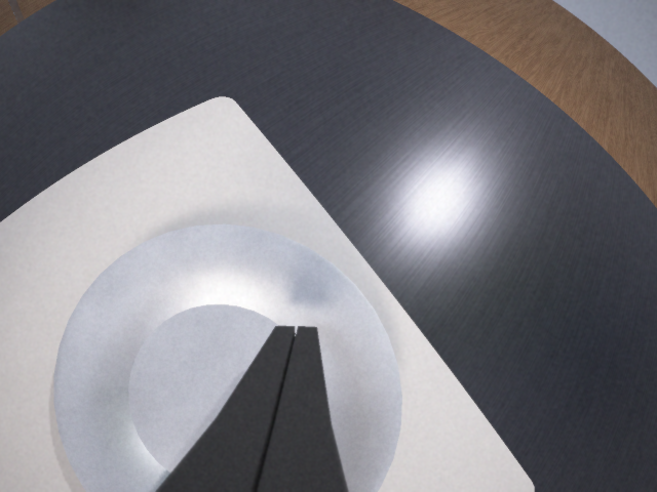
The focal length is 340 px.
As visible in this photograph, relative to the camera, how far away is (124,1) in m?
0.252

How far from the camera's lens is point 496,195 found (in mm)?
192

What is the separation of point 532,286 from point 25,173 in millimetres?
321

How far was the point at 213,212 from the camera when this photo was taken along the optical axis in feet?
0.525

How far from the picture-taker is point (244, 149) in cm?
17.9

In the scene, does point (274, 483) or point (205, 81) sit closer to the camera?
point (274, 483)

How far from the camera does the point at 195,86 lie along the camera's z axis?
198mm

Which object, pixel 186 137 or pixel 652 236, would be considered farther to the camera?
pixel 652 236

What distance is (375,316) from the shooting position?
132 millimetres

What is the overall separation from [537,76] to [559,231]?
1.918 metres

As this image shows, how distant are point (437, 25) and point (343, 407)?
1.126 ft

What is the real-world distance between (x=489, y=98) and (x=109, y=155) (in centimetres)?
27.6

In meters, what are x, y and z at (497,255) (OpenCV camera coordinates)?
(0.094, 0.005, 0.174)

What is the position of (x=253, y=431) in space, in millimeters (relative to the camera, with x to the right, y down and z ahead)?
(-14, 35, 57)

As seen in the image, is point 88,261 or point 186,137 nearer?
point 88,261

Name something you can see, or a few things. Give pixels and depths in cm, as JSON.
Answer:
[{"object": "plate", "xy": [198, 344], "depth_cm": 13.0}]

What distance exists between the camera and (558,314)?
164 mm

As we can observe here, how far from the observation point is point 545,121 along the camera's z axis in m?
0.239
